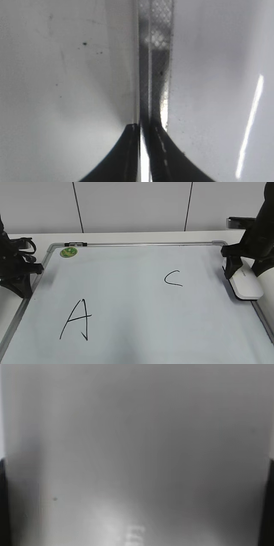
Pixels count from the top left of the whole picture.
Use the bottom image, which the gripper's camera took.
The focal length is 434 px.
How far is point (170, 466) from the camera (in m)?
0.101
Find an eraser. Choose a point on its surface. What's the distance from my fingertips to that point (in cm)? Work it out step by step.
Where the fingertips would meet: pixel (133, 483), depth ≈ 12.1 cm
Eraser: pixel (138, 435), depth ≈ 9.9 cm
Ahead = object depth − fingertip depth = 9.9 − 12.1 = -2.2 cm
Right of the fingertips ≈ 0.1 cm
Down from the fingertips ≈ -1.6 cm
Distance = √(ahead² + right² + down²) = √((-2.2)² + 0.1² + (-1.6)²) = 2.7 cm
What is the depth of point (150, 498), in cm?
10.3
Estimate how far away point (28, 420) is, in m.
0.099
